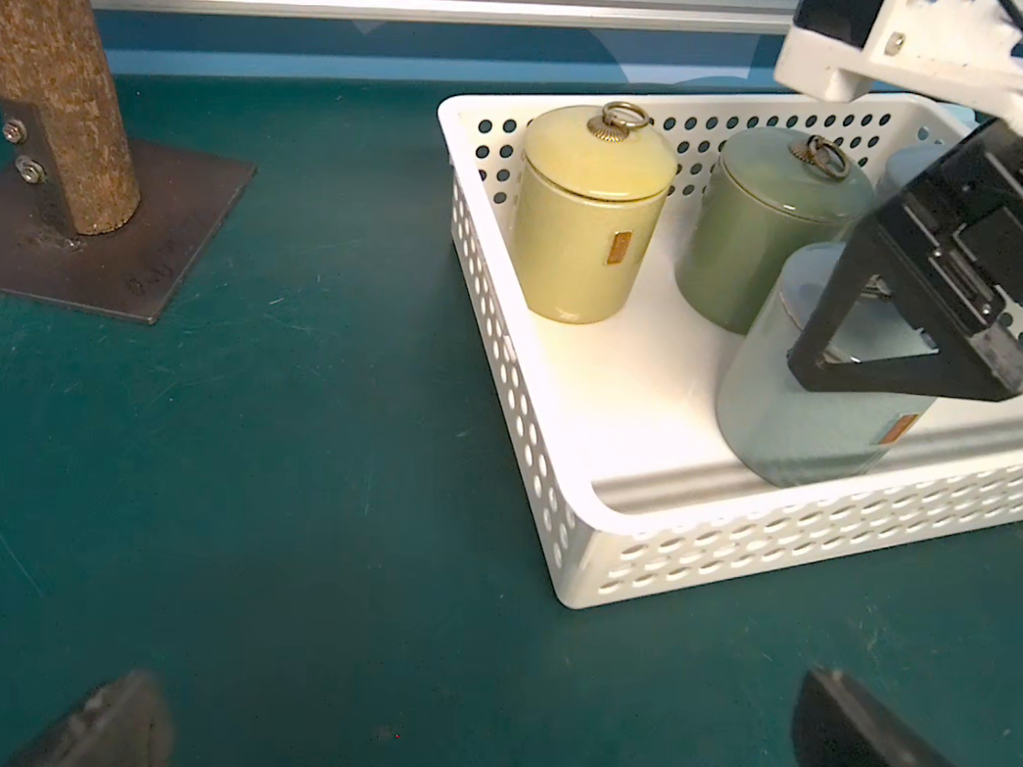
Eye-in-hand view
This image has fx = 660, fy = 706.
Input: For a two-finger grasp, how wide is the yellow canister @ 602,161? Round it.
Output: ~0.07m.
Input: distance from camera to the yellow canister @ 602,161? Round it.
Output: ~0.32m.
Input: What's the depth to the green canister @ 784,198? Round it.
Output: ~0.32m.
